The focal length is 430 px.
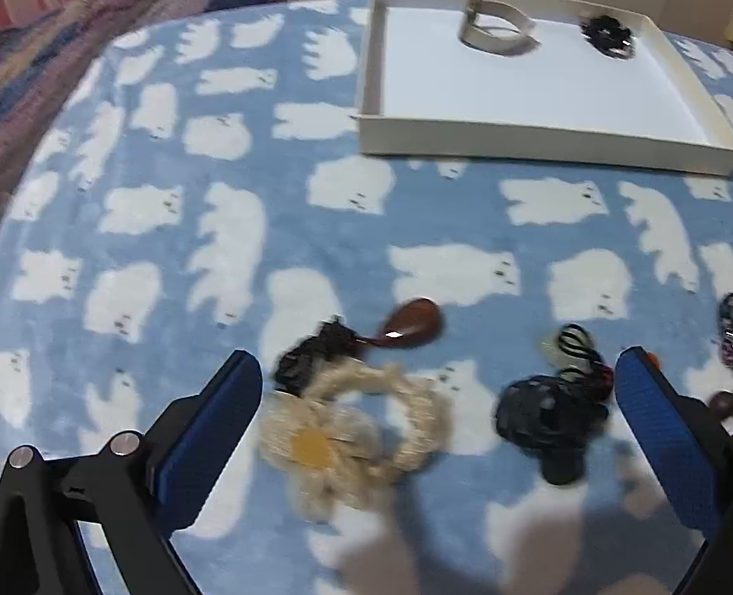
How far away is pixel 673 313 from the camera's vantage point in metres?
0.224

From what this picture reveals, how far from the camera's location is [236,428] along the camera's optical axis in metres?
0.100

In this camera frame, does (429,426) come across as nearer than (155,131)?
Yes

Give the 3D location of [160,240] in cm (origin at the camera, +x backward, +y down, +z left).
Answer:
(-26.2, -3.3, 13.8)

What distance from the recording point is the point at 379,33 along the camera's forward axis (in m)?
0.360

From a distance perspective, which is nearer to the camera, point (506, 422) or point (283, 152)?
point (506, 422)

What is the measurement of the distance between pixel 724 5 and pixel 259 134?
4.977 feet

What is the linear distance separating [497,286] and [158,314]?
0.202m

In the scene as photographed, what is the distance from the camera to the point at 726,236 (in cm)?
24.5

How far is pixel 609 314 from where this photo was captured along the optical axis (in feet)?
0.746

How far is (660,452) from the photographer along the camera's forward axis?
0.245ft

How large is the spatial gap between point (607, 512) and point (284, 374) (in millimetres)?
180

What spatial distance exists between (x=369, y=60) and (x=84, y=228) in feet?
0.854

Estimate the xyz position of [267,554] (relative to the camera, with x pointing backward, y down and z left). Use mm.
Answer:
(-183, 128, 53)

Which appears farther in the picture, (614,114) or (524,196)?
(614,114)

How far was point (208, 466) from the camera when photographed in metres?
0.086

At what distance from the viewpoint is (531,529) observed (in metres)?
0.181
